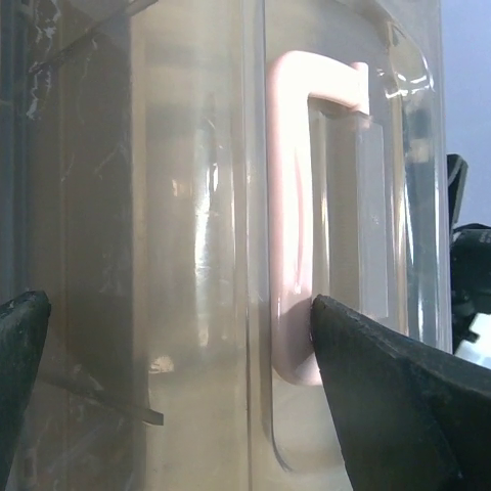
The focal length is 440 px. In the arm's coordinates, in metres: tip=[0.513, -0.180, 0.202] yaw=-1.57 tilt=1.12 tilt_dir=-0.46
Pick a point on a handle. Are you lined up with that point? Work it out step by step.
Handle: pixel (308, 76)
Where the gripper would land if lowered straight down: (177, 302)
Gap right in the picture ≈ 0.033 m
Gap up in the picture ≈ 0.078 m
Picture right, in the arm's axes = (cos(yaw), sin(yaw)) = (cos(-1.57), sin(-1.57)) = (0.001, -1.000)
Picture up, in the arm's axes = (-sin(yaw), cos(yaw)) = (1.000, 0.001)
Move = gap right · picture right + gap up · picture up = 0.033 · (0.001, -1.000) + 0.078 · (1.000, 0.001) = (0.078, -0.033) m
Target = tip + move = (0.513, -0.180) + (0.078, -0.033) = (0.591, -0.213) m
Distance to move = √(0.078² + (-0.033)²) = 0.085 m
Lined up (within 0.02 m)? 0.085 ≥ 0.02, so no
